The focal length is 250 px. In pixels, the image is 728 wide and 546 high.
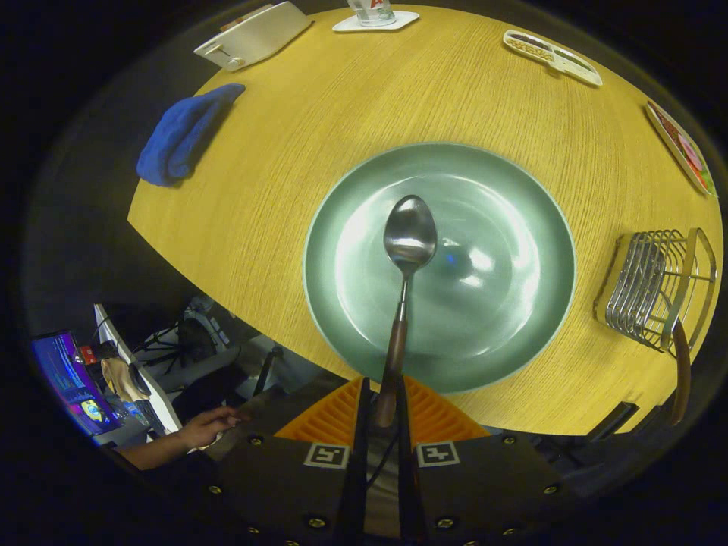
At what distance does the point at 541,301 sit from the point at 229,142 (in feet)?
1.31

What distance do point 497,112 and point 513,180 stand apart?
10.0 centimetres

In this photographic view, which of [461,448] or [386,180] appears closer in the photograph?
[461,448]

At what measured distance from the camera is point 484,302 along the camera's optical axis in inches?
6.97

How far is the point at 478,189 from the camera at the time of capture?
0.17 m

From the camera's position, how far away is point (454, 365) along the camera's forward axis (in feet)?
0.58

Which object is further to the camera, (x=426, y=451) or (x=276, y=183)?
(x=276, y=183)

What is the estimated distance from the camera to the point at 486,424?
7.10 inches

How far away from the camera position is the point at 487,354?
172 mm

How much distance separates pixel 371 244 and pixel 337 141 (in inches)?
4.91

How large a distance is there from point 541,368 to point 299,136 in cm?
35.5

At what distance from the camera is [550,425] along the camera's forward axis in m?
0.16

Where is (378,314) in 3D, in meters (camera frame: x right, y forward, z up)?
(0.011, 0.199, -0.038)

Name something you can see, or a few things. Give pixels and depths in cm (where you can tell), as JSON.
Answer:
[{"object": "narrow white tray", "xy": [551, 54]}, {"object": "wire cutlery holder", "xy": [654, 288]}, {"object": "brown handle", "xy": [680, 379]}, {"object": "spoon", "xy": [408, 250], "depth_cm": 17.8}, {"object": "green plate", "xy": [350, 326], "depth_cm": 19.9}, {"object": "flat card", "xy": [680, 148]}]

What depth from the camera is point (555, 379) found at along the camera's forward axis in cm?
16.2

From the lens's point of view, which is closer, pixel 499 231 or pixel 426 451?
pixel 426 451

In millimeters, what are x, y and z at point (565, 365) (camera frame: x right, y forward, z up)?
(186, 160, -98)

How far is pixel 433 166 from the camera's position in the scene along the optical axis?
0.573 feet
